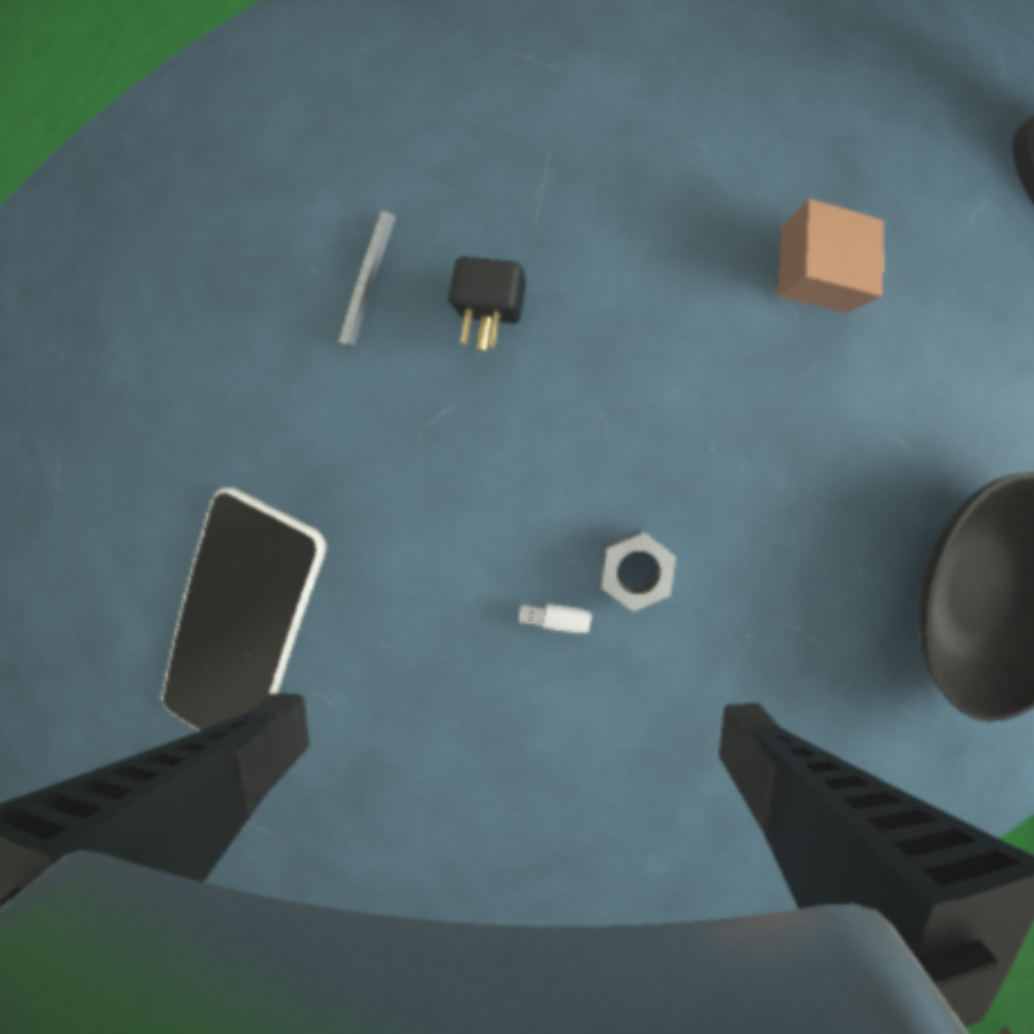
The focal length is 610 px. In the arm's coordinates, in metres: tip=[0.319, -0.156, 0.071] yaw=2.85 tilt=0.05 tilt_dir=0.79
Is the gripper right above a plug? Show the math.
Plug: at (556, 617)
Where the gripper would land: (538, 595)
Gap right in the picture ≈ 0.009 m
Gap up in the picture ≈ -0.008 m
Picture right, in the arm's axes = (cos(yaw), sin(yaw)) = (cos(2.85), sin(2.85)) = (-0.958, 0.287)
Picture up, in the arm's axes = (-sin(yaw), cos(yaw)) = (-0.287, -0.958)
Move = gap right × picture right + gap up × picture up = 0.009 × (-0.958, 0.287) + (-0.008) × (-0.287, -0.958) = (-0.006, 0.010) m
Goal = tip + move = (0.319, -0.156) + (-0.006, 0.010) = (0.313, -0.146) m
Length of the move = √((-0.006)² + 0.010²) = 0.012 m
Lined up (within 0.02 m)? 0.012 < 0.02, so yes
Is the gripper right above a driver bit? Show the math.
Driver bit: at (366, 277)
Where the gripper would land: (538, 595)
Gap right in the picture ≈ -0.085 m
Gap up in the picture ≈ 0.158 m
Picture right, in the arm's axes = (cos(yaw), sin(yaw)) = (cos(2.85), sin(2.85)) = (-0.958, 0.287)
Picture up, in the arm's axes = (-sin(yaw), cos(yaw)) = (-0.287, -0.958)
Move = gap right × picture right + gap up × picture up = -0.085 × (-0.958, 0.287) + 0.158 × (-0.287, -0.958) = (0.036, -0.176) m
Goal = tip + move = (0.319, -0.156) + (0.036, -0.176) = (0.355, -0.332) m
Length of the move = √(0.036² + (-0.176)²) = 0.180 m
Lined up (within 0.02 m)? 0.180 ≥ 0.02, so no
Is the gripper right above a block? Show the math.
Block: at (831, 257)
Where the gripper would land: (538, 595)
Gap right in the picture ≈ 0.132 m
Gap up in the picture ≈ 0.162 m
Picture right, in the arm's axes = (cos(yaw), sin(yaw)) = (cos(2.85), sin(2.85)) = (-0.958, 0.287)
Picture up, in the arm's axes = (-sin(yaw), cos(yaw)) = (-0.287, -0.958)
Move = gap right × picture right + gap up × picture up = 0.132 × (-0.958, 0.287) + 0.162 × (-0.287, -0.958) = (-0.173, -0.117) m
Goal = tip + move = (0.319, -0.156) + (-0.173, -0.117) = (0.146, -0.273) m
Length of the move = √((-0.173)² + (-0.117)²) = 0.209 m
Lined up (within 0.02 m)? 0.209 ≥ 0.02, so no
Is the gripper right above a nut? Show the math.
Nut: at (645, 590)
Where the gripper would land: (538, 595)
Gap right in the picture ≈ 0.050 m
Gap up in the picture ≈ 0.006 m
Picture right, in the arm's axes = (cos(yaw), sin(yaw)) = (cos(2.85), sin(2.85)) = (-0.958, 0.287)
Picture up, in the arm's axes = (-sin(yaw), cos(yaw)) = (-0.287, -0.958)
Move = gap right × picture right + gap up × picture up = 0.050 × (-0.958, 0.287) + 0.006 × (-0.287, -0.958) = (-0.050, 0.009) m
Goal = tip + move = (0.319, -0.156) + (-0.050, 0.009) = (0.269, -0.147) m
Length of the move = √((-0.050)² + 0.009²) = 0.051 m
Lined up (within 0.02 m)? 0.051 ≥ 0.02, so no
